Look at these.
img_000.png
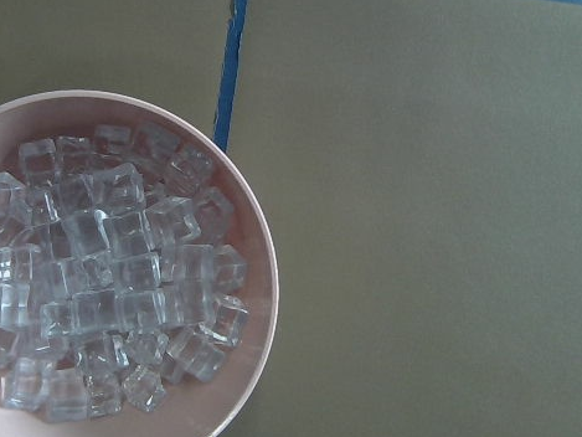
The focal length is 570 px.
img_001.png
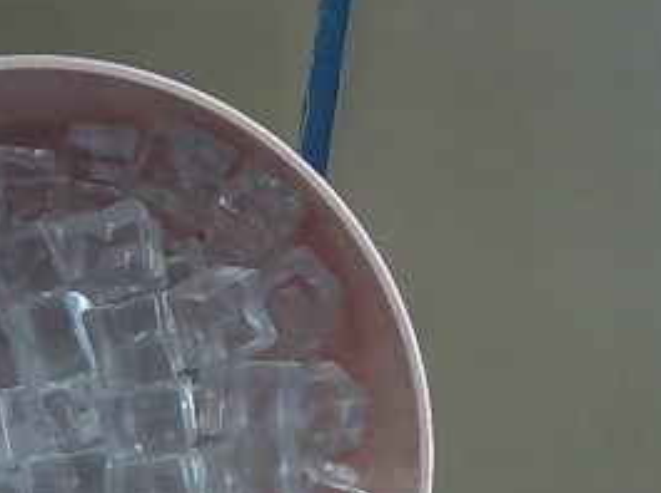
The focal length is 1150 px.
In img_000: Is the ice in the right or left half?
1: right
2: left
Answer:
2: left
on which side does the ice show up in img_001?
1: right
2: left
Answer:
2: left
